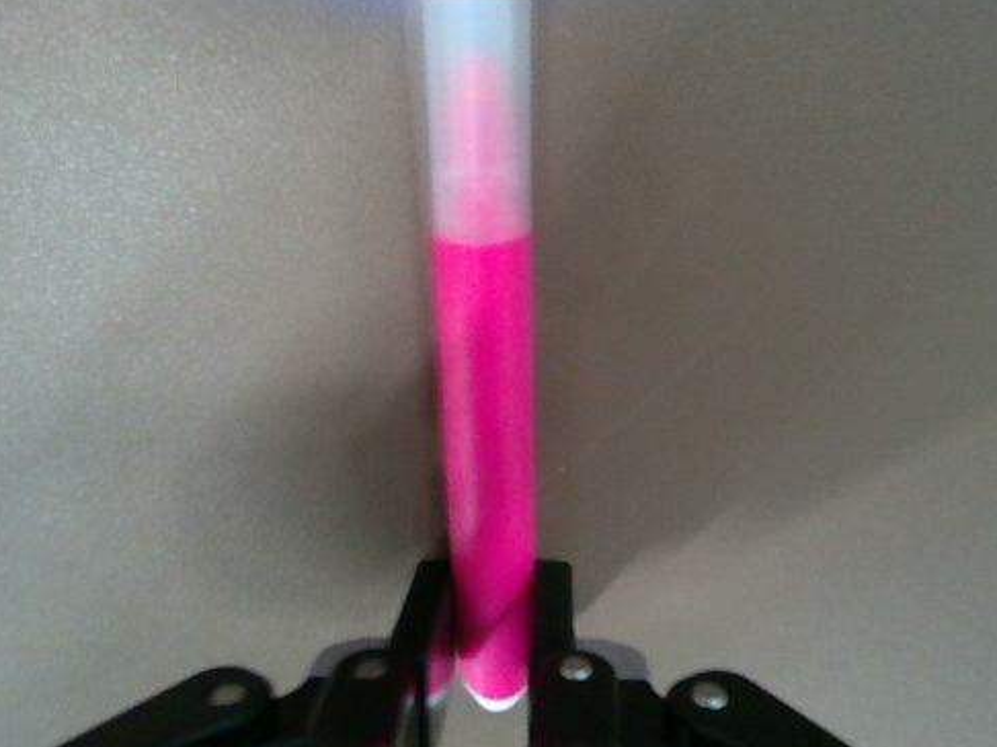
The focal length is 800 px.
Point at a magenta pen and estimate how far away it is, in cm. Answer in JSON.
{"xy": [474, 31], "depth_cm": 11.3}
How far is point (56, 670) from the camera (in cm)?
15.2
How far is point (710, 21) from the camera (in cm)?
12.4
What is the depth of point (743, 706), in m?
0.107
